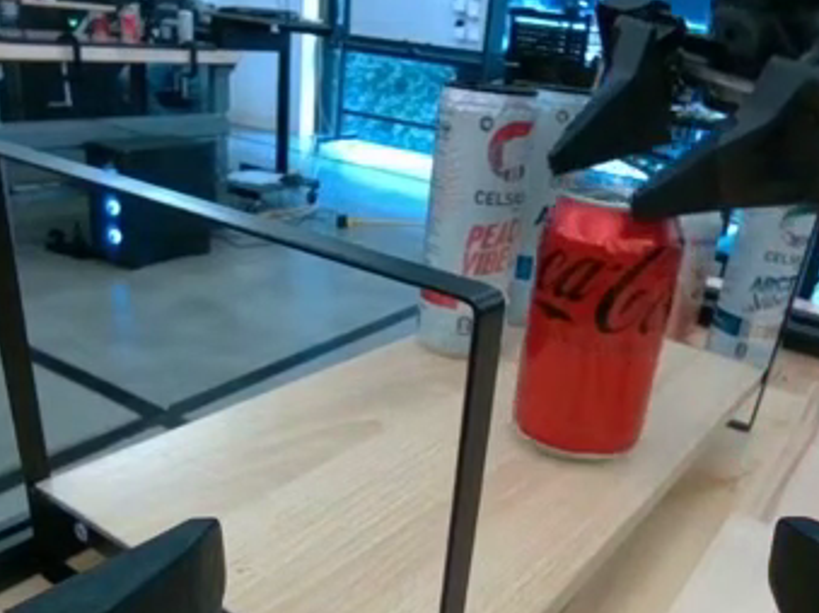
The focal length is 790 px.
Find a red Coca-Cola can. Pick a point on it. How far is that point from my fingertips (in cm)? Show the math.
Where the fingertips would meet: at (499, 555), depth ≈ 11.0 cm
Red Coca-Cola can: at (595, 317), depth ≈ 35.8 cm
Ahead = object depth - fingertip depth = 35.8 - 11.0 = 24.8 cm
Right of the fingertips ≈ 6.7 cm
Down from the fingertips ≈ -6.6 cm
Total distance = √(ahead² + right² + down²) = √(24.8² + 6.7² + (-6.6)²) = 26.5 cm
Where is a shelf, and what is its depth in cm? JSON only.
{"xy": [375, 486], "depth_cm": 36.0}
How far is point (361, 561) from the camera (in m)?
0.309
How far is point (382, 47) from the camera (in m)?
3.815
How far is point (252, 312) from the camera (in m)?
2.863
